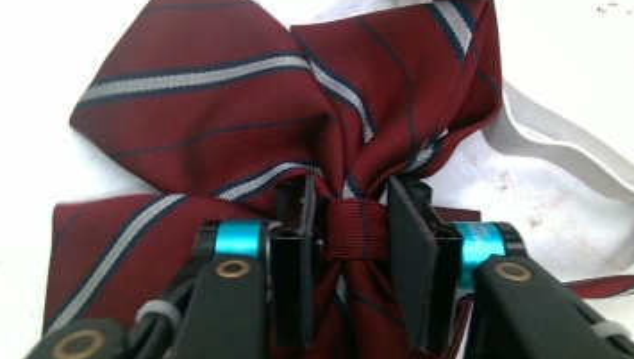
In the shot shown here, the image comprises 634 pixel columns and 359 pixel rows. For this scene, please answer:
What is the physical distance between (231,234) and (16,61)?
0.306ft

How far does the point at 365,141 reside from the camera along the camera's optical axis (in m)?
0.098

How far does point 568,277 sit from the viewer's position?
4.88 inches

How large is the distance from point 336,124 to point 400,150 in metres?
0.016

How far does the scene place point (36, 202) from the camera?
0.115m

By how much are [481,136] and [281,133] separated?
69mm

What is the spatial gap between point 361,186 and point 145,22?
6.6 centimetres

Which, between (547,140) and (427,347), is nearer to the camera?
(427,347)

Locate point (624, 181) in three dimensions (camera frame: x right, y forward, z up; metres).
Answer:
(0.087, 0.110, -0.001)

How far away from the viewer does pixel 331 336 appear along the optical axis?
3.60 inches

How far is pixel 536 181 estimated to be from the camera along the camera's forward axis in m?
0.125

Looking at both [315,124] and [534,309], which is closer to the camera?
[534,309]

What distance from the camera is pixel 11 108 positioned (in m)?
0.115

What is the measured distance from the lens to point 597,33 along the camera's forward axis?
128 millimetres

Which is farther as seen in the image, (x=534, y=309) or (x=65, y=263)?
(x=65, y=263)

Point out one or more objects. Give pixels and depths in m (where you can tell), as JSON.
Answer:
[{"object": "bow tie", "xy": [291, 127]}, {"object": "white elastic strap", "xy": [577, 158], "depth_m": 0.099}]

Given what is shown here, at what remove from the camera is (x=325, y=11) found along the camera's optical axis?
123 mm

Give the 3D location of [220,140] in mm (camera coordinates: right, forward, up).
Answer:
(-23, 92, 9)
